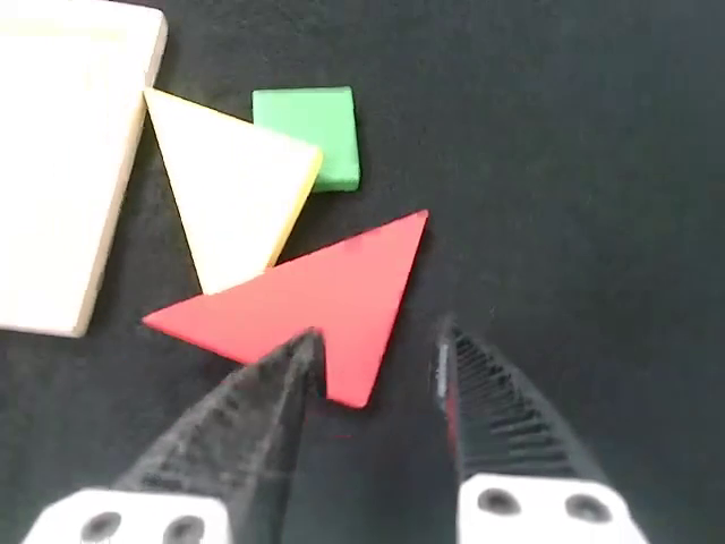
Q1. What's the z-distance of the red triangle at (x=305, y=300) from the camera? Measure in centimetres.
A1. Looks like 16.5 cm.

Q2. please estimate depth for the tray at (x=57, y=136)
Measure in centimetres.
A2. About 17.7 cm.

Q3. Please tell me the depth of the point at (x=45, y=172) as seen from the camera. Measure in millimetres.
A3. I'd say 173 mm.

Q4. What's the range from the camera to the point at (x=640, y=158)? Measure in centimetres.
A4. Maybe 20.6 cm.

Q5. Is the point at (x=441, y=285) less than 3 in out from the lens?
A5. Nope

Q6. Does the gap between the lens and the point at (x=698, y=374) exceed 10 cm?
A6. Yep

